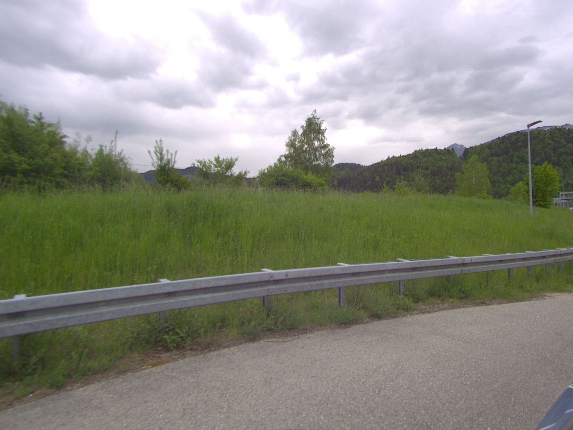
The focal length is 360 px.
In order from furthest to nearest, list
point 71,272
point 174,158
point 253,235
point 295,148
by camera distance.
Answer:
point 295,148, point 174,158, point 253,235, point 71,272

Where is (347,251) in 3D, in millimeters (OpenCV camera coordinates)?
(1410, 806, 8141)

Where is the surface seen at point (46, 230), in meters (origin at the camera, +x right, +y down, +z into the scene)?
(-4.21, 0.26, 6.33)

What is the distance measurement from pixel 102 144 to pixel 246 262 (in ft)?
30.9

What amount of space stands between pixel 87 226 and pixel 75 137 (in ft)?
33.3

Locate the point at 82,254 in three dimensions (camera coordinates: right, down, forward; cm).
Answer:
(-341, 64, 606)

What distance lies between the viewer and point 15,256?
5668mm

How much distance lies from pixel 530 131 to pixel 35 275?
85.0 ft

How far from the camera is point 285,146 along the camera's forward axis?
44.3 metres

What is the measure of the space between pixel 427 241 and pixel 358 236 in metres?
2.39

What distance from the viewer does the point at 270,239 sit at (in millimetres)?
8301

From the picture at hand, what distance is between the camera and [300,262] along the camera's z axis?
7247mm

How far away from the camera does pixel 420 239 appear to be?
10143 millimetres

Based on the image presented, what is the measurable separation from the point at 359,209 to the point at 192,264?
7753mm

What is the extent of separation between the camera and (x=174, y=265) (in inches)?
253

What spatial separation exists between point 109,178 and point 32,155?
2549mm

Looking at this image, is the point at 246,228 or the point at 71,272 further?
the point at 246,228

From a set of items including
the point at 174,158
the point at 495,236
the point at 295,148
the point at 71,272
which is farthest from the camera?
the point at 295,148

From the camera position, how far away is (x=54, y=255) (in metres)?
5.91

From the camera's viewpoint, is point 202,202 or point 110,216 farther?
point 202,202

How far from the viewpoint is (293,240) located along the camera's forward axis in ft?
27.2

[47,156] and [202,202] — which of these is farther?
[47,156]

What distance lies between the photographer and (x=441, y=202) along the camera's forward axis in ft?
80.1
